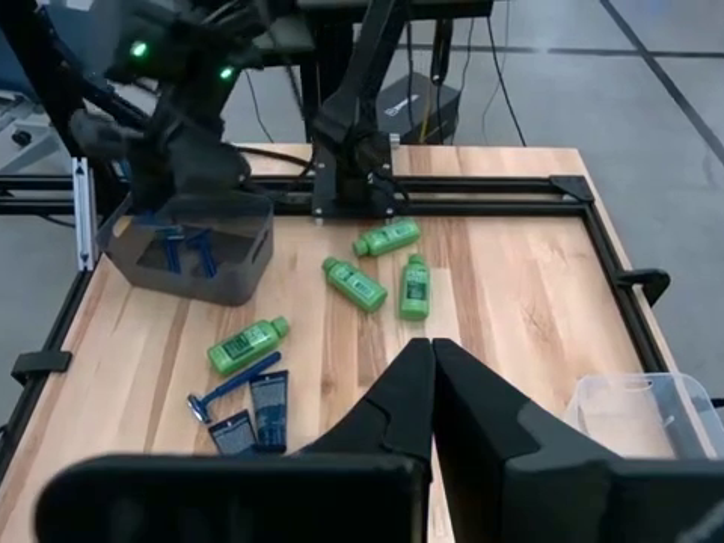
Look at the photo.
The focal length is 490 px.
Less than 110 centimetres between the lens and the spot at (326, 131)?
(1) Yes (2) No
1
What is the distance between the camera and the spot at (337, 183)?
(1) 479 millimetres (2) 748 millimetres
2
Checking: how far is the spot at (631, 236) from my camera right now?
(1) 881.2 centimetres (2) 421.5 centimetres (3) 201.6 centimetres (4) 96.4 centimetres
3
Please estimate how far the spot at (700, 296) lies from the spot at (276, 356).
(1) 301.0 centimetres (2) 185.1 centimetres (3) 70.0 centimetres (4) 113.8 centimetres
2
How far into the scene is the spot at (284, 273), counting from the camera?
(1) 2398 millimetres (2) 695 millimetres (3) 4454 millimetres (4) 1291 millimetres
2
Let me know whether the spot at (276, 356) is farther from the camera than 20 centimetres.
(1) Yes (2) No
1
